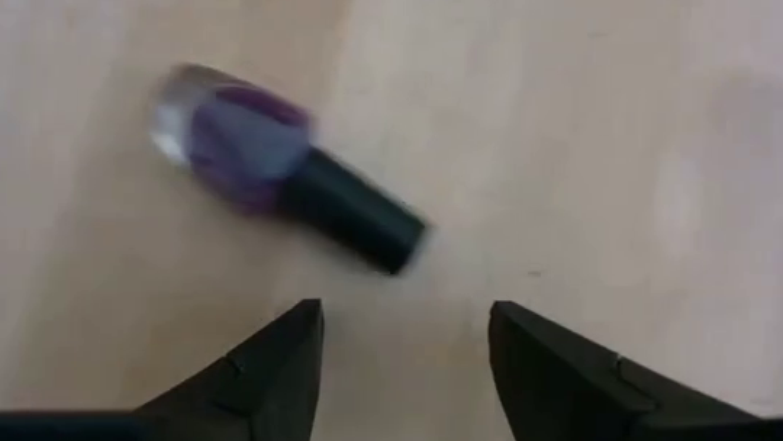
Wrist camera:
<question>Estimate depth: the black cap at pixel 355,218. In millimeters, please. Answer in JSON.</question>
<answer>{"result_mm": 98}</answer>
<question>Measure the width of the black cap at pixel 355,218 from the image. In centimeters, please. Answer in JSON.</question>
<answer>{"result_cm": 1.4}</answer>
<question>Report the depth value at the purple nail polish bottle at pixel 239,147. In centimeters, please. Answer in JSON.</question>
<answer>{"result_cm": 9.3}</answer>
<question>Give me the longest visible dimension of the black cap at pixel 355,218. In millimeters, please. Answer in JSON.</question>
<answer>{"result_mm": 31}</answer>
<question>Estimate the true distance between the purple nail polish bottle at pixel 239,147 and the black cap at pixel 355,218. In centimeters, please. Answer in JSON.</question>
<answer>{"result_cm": 2.7}</answer>
